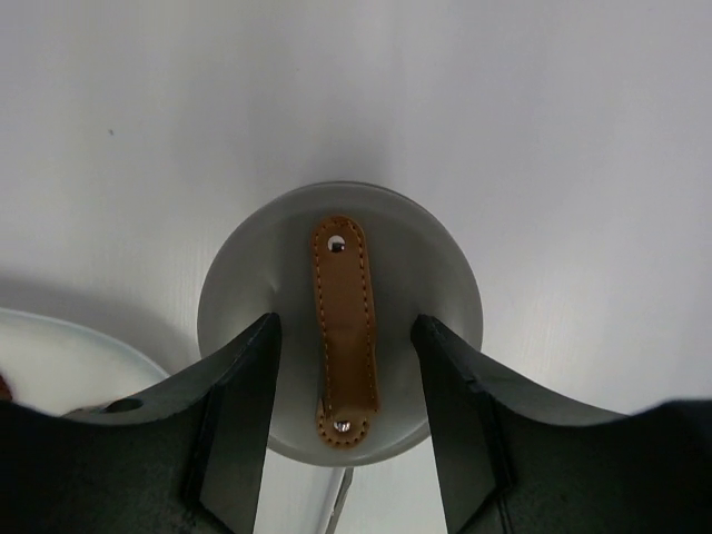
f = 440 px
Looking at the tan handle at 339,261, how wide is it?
1.8 centimetres wide.
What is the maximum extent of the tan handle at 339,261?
I'd guess 8.1 centimetres.
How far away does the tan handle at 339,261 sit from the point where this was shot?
The camera is 14.4 centimetres from the tan handle at 339,261.
